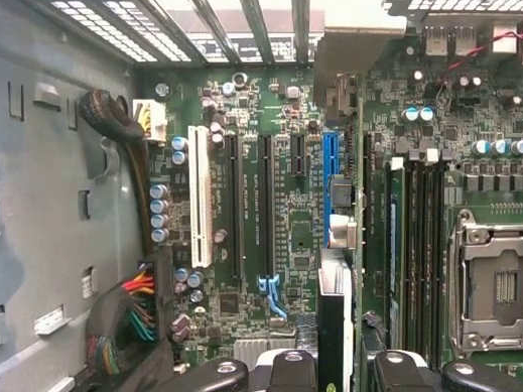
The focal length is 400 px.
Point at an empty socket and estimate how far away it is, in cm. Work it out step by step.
Position in the image: (503, 283)
Edges: (505, 224), (505, 349)
Size in the image = 349 - 224 = 125 px
Actual size ≈ 8.3 cm
Distance from the camera = focal length × actual size / size in the image = 400 × 8.3 / 125 = 26.6 cm
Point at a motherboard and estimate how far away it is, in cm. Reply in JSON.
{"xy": [290, 260], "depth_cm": 25.7}
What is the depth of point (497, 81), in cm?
25.3
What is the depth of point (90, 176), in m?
0.198
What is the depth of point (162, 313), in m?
0.237
